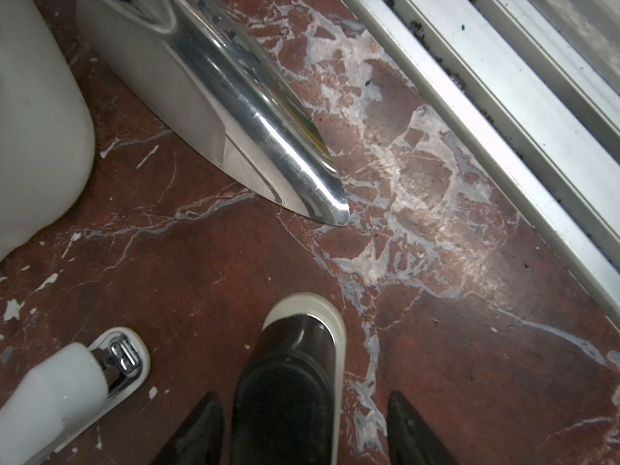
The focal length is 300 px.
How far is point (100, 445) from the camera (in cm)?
14.2
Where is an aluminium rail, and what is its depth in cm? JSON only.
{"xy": [530, 128], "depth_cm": 13.7}
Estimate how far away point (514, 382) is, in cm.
12.8
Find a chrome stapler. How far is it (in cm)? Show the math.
Location: (223, 82)
Endpoints: (173, 131), (261, 48)
Span in pixels = √((261 - 173)² + (131 - 48)²) = 121 px
Actual span ≈ 5.7 cm
Distance from the camera = focal length · actual span / span in pixels = 300 · 5.7 / 121 = 14.1 cm
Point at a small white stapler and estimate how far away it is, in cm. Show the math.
Location: (60, 396)
Endpoints: (39, 364), (89, 427)
Span in pixels = √((89 - 39)² + (427 - 364)²) = 80 px
Actual span ≈ 2.9 cm
Distance from the camera = focal length · actual span / span in pixels = 300 · 2.9 / 80 = 10.9 cm
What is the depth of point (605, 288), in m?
0.128
